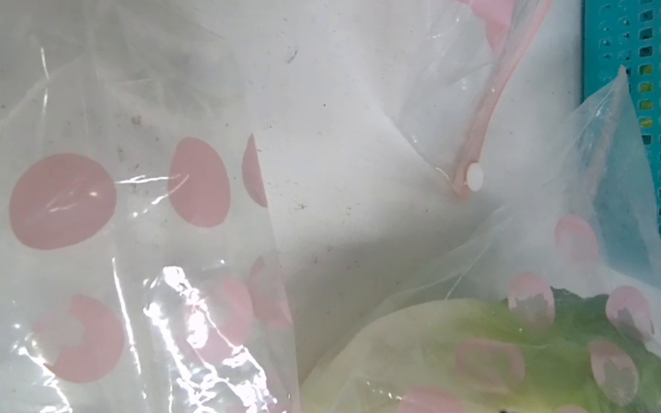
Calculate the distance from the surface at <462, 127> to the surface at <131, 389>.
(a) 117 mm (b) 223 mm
(b)
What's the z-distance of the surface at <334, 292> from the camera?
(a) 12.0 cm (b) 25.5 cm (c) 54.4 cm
(b)
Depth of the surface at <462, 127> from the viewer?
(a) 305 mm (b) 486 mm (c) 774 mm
(a)
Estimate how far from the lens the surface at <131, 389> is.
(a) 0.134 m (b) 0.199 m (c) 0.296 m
(b)
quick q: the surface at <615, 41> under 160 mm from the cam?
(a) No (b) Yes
(a)
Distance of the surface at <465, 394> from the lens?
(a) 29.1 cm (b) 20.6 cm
(b)
